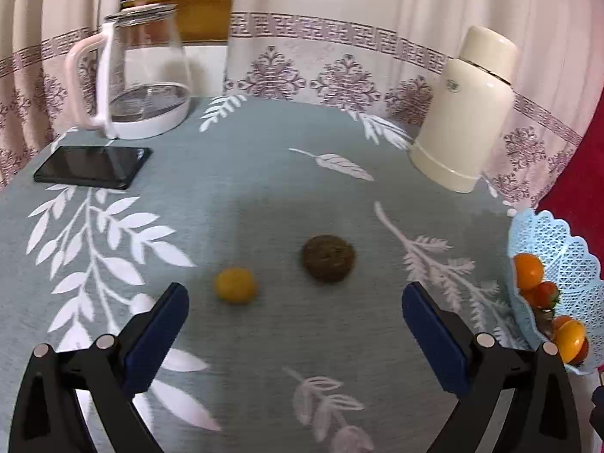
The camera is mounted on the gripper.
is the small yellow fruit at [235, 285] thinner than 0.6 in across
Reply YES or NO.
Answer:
NO
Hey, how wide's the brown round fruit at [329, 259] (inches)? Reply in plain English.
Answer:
I'd put it at 1.7 in.
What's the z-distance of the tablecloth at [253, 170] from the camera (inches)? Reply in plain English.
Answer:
Roughly 11.6 in from the viewpoint.
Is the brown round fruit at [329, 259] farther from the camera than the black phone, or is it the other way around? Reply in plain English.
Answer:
That's the black phone.
